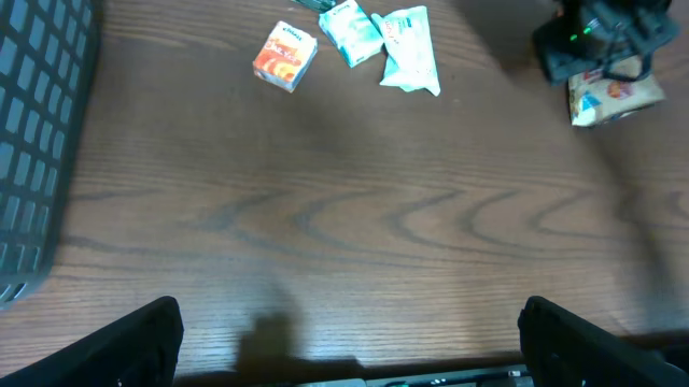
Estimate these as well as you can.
| the orange box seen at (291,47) lateral side vs the fingertips | left |
| end effector to the orange box axial (cm) | 38.5 |
| Up/down to aim the jaws at the orange box (camera frame) | up |
